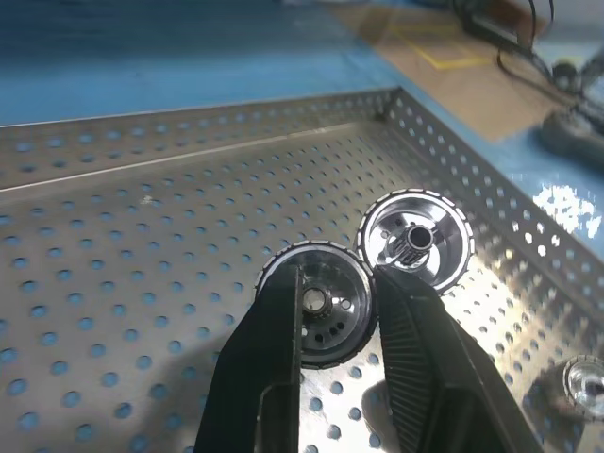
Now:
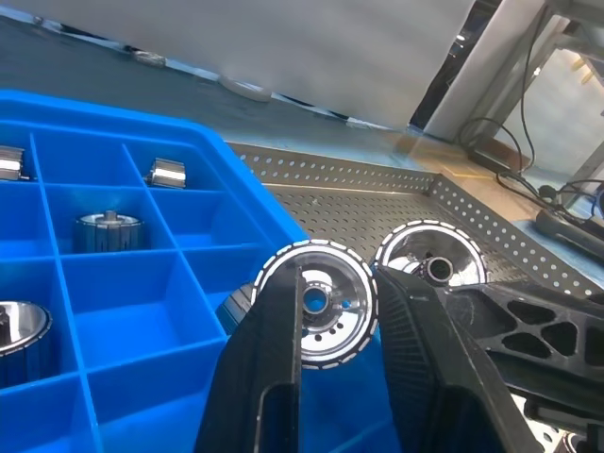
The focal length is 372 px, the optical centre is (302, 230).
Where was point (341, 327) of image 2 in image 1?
moved
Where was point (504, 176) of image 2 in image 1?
[508, 54]
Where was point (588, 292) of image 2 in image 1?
[600, 279]
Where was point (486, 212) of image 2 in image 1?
[463, 151]
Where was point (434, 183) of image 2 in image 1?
[391, 103]
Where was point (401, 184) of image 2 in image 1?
[334, 117]
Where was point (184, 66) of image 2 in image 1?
out of view
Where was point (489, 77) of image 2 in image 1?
out of view
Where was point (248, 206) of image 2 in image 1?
out of view
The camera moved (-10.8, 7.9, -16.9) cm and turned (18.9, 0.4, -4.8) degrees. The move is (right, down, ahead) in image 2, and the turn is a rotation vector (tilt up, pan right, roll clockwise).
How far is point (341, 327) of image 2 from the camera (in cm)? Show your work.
Same point in image 1: it moved, so can't triangulate
Depth by eye ≈ 10.9 cm
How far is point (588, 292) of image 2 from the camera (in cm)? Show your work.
Same point in image 1: (600, 279)
Lens distortion: small
Corrected for the turn = (600, 279) rotated by (-18.9, -0.4, 4.8) degrees = (620, 443)
Disparity in y = 443 - 292 = 151 px
Pixels from centre = 443 - 230 = 213 px
Depth = (focal length · move down - pixels from centre · move ahead) / disparity = (372 · 7.9 - 213 · (-16.9)) / 151 = (2938.8 - (-3599.7)) / 151 = 6538.5 / 151 = 43.3 cm
